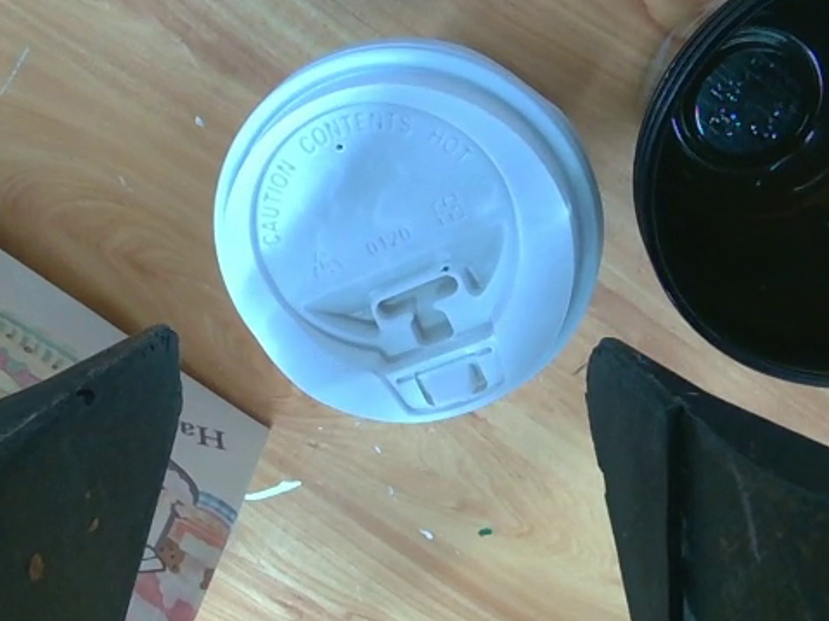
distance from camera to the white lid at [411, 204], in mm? 160 millimetres
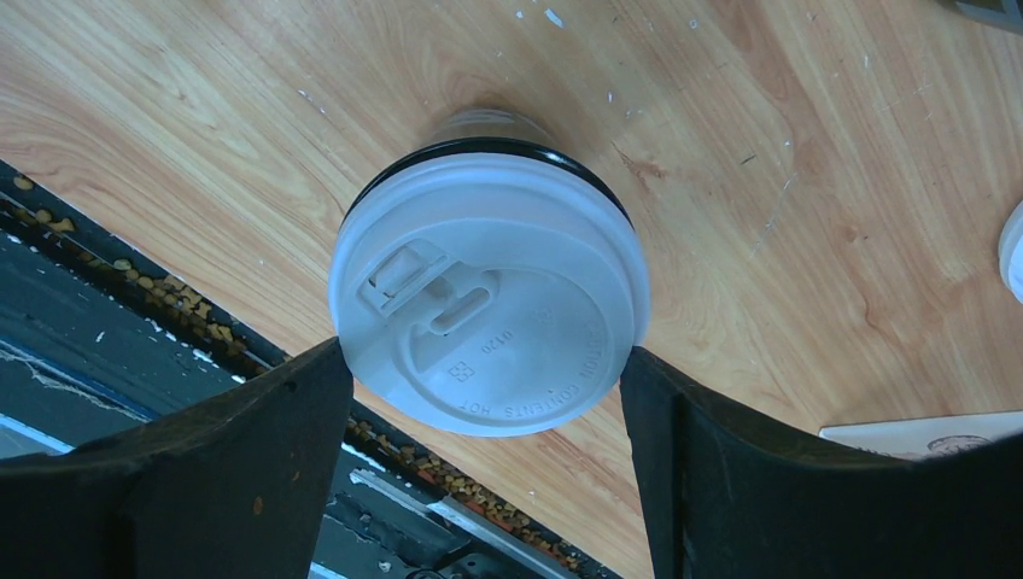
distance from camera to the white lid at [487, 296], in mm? 131 millimetres
